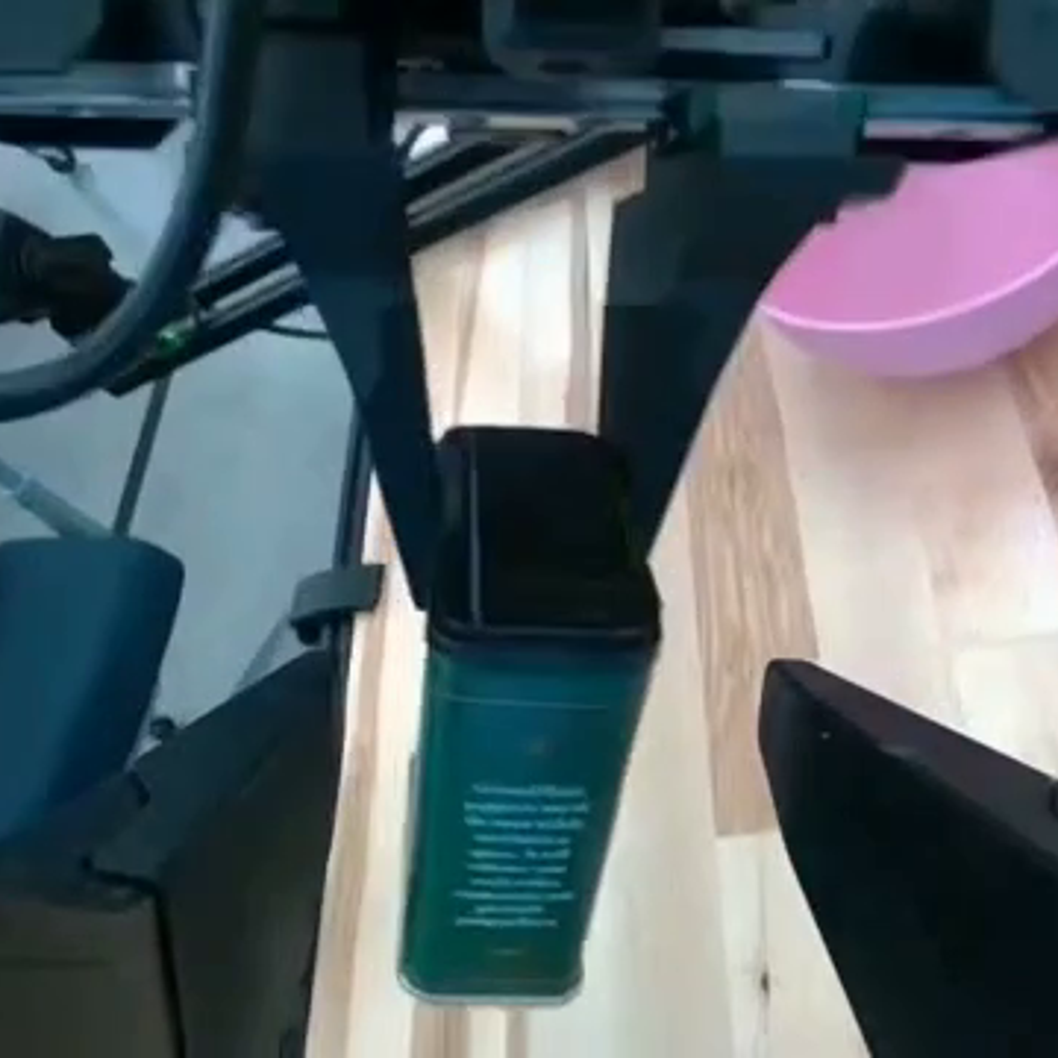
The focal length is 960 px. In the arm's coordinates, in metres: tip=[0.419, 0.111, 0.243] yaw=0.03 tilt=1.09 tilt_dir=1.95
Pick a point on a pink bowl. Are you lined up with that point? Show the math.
Pink bowl: at (1038, 201)
Spot straight below the gripper: (965, 1018)
Gap right in the image ≈ 0.109 m
Gap up in the image ≈ 0.272 m
Image right, in the arm's axes = (cos(yaw), sin(yaw)) = (cos(0.03), sin(0.03)) = (1.000, 0.030)
Image up, in the arm's axes = (-sin(yaw), cos(yaw)) = (-0.030, 1.000)
Move = gap right × image right + gap up × image up = 0.109 × (1.000, 0.030) + 0.272 × (-0.030, 1.000) = (0.101, 0.275) m
New position = tip + move = (0.419, 0.111) + (0.101, 0.275) = (0.520, 0.386) m
Length of the move = √(0.101² + 0.275²) = 0.293 m
Lined up (within 0.02 m)? 0.293 ≥ 0.02, so no
